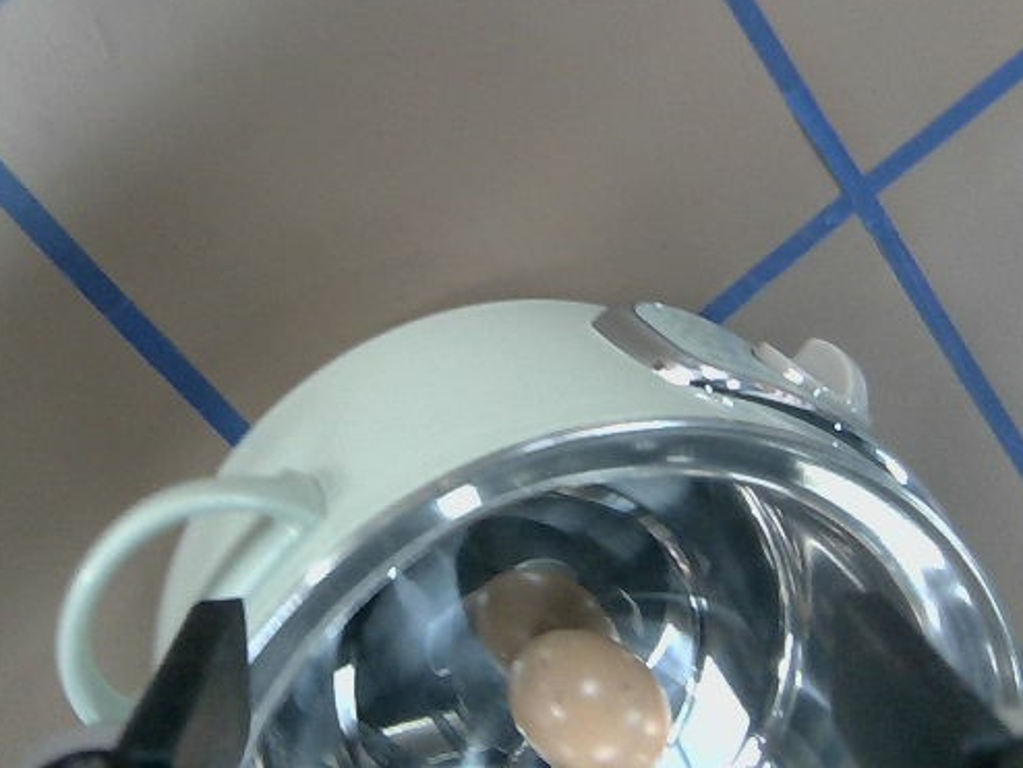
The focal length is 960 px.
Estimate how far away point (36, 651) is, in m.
0.342
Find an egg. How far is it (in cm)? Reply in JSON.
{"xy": [587, 700], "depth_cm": 27.8}
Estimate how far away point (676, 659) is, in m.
0.338
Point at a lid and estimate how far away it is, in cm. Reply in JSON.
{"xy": [614, 593], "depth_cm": 33.0}
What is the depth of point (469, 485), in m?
0.228
